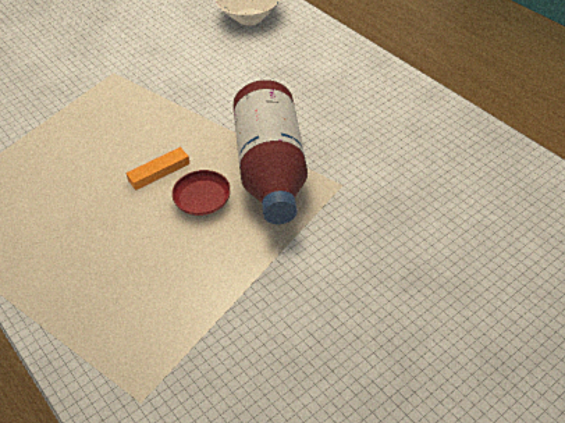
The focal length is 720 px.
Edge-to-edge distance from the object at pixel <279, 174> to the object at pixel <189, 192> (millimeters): 15
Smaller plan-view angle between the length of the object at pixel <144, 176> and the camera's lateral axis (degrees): 35
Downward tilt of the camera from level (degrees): 48
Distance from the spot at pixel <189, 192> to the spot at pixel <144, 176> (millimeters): 49
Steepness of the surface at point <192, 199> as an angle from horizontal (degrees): 0
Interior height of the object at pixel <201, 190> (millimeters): 9
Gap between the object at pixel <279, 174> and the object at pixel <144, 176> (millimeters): 52
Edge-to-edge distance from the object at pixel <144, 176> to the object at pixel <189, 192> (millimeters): 21
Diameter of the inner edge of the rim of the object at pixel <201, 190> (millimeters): 54
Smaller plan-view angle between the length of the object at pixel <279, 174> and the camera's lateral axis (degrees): 83
